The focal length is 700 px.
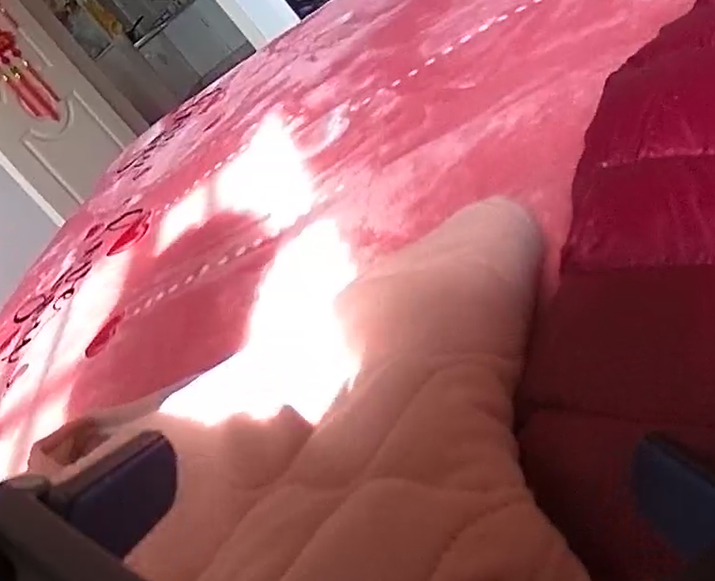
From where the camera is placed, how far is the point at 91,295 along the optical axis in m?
0.71

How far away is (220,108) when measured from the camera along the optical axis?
3.717ft

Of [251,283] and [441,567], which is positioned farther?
[251,283]

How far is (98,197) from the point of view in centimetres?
131.6

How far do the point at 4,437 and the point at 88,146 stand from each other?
2.32 m

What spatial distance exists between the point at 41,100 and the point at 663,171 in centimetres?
276.5

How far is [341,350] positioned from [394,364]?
36mm

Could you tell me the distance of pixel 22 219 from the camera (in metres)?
2.30

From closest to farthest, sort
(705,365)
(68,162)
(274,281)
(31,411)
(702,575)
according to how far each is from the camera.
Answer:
(702,575)
(705,365)
(274,281)
(31,411)
(68,162)

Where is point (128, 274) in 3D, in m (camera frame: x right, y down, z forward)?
(-0.227, -0.015, 0.667)

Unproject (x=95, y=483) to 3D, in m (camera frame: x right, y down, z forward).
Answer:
(-0.040, 0.029, 0.098)

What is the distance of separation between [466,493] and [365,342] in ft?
0.26

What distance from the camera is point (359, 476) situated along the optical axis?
0.19 meters

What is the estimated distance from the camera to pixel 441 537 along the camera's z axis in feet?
0.51

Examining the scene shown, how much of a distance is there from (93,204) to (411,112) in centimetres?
92.1

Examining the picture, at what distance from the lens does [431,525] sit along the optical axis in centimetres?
15.7

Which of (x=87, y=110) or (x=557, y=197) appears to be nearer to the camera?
(x=557, y=197)

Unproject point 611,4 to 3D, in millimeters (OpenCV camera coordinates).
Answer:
(169, -193, 422)

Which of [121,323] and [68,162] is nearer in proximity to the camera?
[121,323]

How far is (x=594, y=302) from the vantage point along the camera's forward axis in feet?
0.60

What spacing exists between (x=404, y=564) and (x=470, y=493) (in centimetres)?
2.3

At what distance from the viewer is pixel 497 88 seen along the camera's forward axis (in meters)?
0.43

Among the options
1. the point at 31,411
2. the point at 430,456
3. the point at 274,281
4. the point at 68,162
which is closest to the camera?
the point at 430,456
